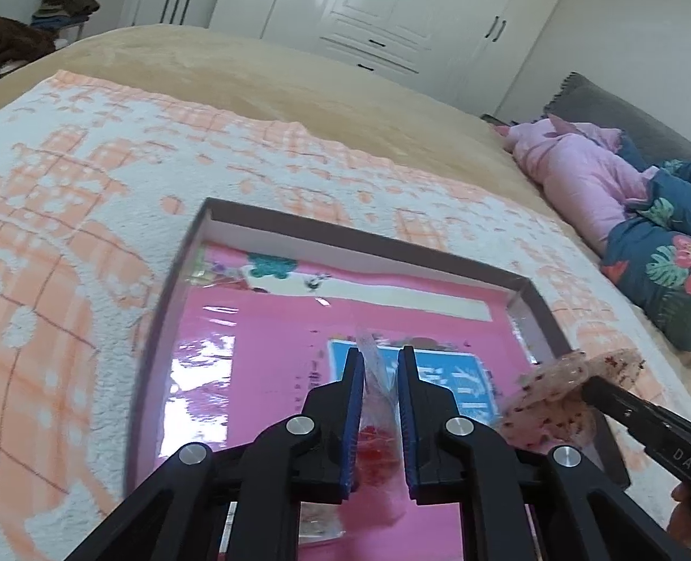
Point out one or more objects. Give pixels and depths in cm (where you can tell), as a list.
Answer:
- small clear plastic bag (378,388)
- pouch (562,401): 18.3 cm
- shallow dark-rimmed box (322,228): 25.5 cm

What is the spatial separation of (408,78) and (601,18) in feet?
5.30

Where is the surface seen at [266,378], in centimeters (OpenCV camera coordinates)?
(-4.5, 5.5, 18.7)

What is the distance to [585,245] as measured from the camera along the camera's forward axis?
0.68 meters

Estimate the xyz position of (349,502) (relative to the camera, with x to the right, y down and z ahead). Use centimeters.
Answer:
(-0.1, 11.2, 15.0)

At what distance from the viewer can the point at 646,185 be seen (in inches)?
22.57

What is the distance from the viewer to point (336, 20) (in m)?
1.93

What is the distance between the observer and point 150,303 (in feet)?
0.62

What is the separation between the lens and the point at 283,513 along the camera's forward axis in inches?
1.98

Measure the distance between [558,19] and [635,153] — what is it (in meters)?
1.76

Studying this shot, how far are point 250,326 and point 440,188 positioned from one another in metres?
0.40

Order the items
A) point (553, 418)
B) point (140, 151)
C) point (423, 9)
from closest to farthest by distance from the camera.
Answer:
point (553, 418), point (140, 151), point (423, 9)

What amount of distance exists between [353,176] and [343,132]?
188mm

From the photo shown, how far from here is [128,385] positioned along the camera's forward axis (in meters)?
0.15

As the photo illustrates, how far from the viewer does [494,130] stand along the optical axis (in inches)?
61.44

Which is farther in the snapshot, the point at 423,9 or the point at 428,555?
the point at 423,9

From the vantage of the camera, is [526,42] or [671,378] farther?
[526,42]

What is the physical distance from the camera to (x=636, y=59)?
123.9 cm
